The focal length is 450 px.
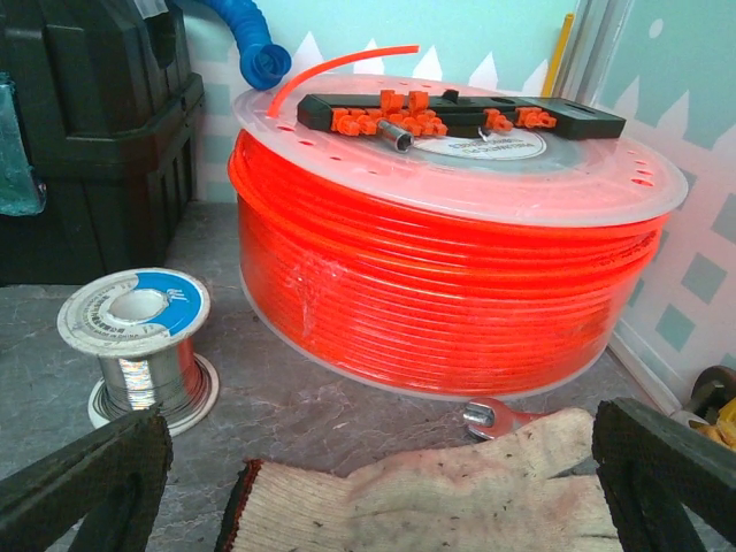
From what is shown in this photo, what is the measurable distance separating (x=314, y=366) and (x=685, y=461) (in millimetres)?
224

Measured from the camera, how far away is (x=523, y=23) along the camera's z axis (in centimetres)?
43.2

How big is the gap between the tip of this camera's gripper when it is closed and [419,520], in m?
0.120

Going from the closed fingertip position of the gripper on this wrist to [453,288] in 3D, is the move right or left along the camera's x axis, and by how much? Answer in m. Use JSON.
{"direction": "right", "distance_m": 0.043}

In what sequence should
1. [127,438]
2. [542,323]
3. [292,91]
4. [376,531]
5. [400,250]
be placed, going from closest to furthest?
[127,438] → [376,531] → [400,250] → [542,323] → [292,91]

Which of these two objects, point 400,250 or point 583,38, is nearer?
point 400,250

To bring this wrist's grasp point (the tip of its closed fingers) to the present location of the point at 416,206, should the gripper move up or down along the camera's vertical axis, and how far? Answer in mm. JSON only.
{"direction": "up", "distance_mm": 63}

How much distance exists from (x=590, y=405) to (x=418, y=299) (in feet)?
0.459

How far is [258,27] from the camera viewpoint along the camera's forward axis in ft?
1.121

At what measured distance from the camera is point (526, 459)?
22.6 cm

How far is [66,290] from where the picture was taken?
0.989 ft

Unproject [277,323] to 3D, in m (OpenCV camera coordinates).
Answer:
(-0.057, 0.032, 0.291)

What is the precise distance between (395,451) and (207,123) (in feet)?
1.167

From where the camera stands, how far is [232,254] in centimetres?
36.7

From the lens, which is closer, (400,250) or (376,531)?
(376,531)

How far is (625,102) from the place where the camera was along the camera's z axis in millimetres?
429

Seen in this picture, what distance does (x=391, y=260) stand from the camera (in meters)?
0.220

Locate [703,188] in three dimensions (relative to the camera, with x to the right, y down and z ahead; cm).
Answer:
(26.7, -6.8, 34.9)

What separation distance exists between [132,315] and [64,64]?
12.5 centimetres

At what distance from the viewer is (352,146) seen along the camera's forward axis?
0.817 ft

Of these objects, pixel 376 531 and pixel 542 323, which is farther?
pixel 542 323

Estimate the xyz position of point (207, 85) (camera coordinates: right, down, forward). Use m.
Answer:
(-0.148, -0.178, 0.419)

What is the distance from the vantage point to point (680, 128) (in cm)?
37.1

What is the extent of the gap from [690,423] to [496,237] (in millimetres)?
181

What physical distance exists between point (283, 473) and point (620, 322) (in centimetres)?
36.5

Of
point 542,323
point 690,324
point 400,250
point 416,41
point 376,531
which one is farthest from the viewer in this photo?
point 416,41

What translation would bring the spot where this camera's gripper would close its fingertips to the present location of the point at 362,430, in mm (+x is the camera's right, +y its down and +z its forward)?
(-2, 51, 144)
